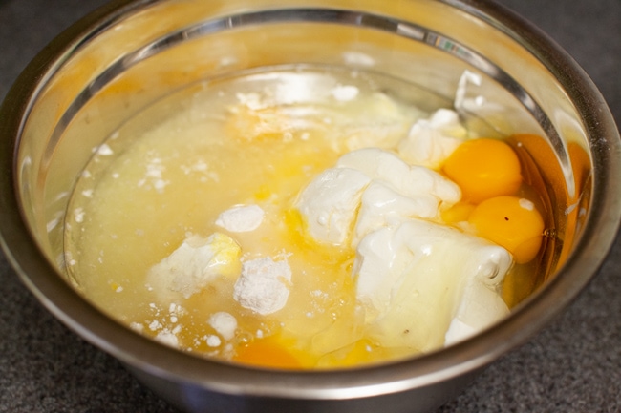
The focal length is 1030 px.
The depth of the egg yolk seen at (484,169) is 52.9 centimetres.
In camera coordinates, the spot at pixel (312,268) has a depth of 50.1 centimetres.
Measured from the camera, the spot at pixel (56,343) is 52.0 centimetres away.
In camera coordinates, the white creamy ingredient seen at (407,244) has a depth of 48.2 centimetres.
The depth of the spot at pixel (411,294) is 47.5 centimetres.
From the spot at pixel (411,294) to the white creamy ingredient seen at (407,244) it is 2.4 centimetres.
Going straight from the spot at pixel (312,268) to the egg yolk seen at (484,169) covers 10.5 centimetres.
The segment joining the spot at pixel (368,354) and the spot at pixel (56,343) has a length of 16.3 centimetres.
